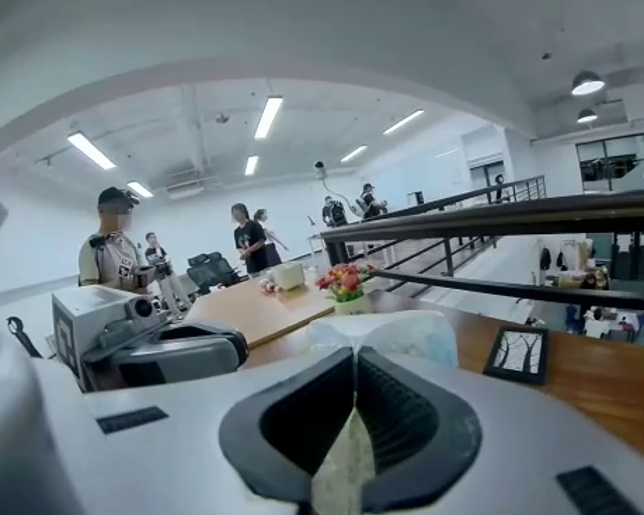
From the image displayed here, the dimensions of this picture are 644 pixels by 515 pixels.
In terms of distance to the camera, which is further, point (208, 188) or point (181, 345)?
point (208, 188)

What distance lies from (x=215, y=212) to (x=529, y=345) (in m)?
5.841

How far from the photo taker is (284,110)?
342.2 centimetres

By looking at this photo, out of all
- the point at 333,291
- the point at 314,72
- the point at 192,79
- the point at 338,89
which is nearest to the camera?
the point at 333,291

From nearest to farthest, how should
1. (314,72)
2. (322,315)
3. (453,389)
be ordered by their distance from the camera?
1. (453,389)
2. (322,315)
3. (314,72)

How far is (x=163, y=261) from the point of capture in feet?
11.793

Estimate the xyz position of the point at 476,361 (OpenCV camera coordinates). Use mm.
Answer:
(296, 212, 329)

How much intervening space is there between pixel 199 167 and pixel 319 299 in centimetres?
521.8

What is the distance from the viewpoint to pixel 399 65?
4.712 ft

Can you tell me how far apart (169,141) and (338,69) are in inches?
146.42

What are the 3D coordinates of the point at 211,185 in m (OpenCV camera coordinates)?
(-2.843, -1.765, 5.029)

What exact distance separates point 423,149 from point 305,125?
2.812 meters

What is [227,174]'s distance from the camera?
5089 mm

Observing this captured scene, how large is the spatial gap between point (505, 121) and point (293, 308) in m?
4.351

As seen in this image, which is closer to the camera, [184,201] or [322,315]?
[322,315]

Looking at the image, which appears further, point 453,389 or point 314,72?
point 314,72

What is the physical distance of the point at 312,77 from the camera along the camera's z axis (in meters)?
1.313

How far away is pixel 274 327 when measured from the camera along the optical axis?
0.760m

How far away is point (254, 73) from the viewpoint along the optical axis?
3.803ft

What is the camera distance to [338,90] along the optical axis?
3179 mm

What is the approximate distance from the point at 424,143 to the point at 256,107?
3783 millimetres

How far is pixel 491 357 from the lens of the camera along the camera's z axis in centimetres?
30.8

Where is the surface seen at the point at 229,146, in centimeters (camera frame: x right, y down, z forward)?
(-210.7, -240.3, 426.9)
